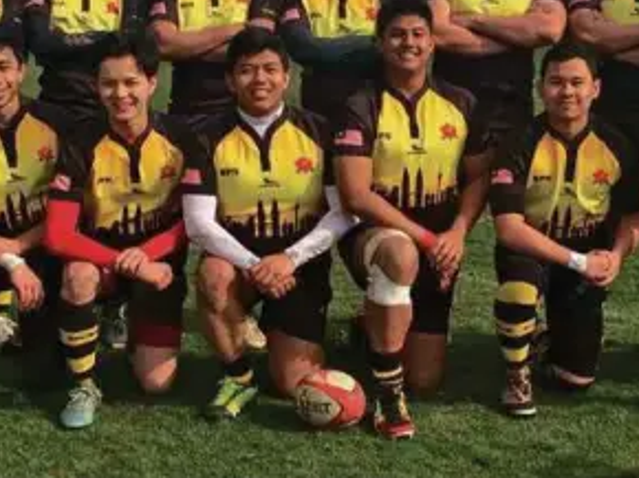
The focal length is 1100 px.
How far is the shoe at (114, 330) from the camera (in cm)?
558.6
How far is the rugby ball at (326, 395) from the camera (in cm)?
432.8
